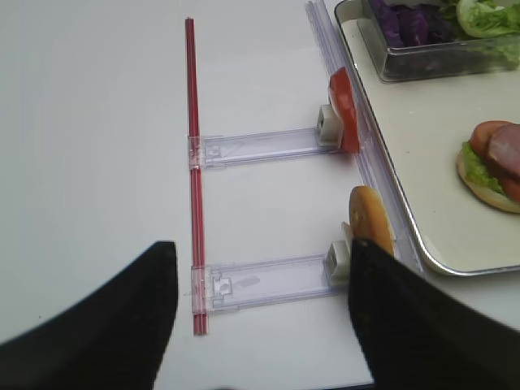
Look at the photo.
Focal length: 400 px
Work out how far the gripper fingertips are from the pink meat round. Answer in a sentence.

The pink meat round is 12.8 inches away.

